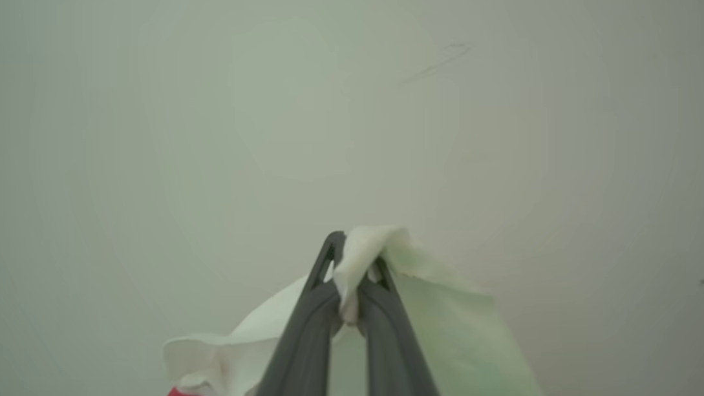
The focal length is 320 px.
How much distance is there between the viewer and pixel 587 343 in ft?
0.940

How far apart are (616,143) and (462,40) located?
16.4 cm

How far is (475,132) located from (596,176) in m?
0.109

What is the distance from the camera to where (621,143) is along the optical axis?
0.267 m

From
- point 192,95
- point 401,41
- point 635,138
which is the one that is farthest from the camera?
point 192,95

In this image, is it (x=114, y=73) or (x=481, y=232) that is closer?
(x=481, y=232)

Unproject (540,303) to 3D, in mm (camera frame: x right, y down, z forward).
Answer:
(176, 99, 296)

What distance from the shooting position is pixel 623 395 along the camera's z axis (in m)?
0.280

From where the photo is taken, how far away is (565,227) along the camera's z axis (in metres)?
0.281

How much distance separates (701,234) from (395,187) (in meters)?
0.261

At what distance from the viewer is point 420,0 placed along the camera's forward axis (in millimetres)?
317

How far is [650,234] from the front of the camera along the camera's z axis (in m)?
0.257

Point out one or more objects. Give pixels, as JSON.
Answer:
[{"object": "white sleeve", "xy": [233, 358]}]

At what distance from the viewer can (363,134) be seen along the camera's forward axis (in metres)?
0.355

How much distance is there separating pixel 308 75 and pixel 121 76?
0.811 feet

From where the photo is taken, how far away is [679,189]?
24.6 centimetres

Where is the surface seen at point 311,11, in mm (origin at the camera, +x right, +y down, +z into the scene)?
(-45, -202, 343)
